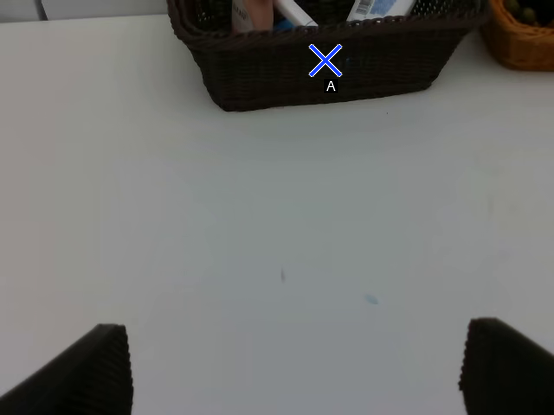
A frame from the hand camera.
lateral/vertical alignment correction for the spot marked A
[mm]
37 right / 15 up
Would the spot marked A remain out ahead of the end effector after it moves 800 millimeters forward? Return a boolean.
False
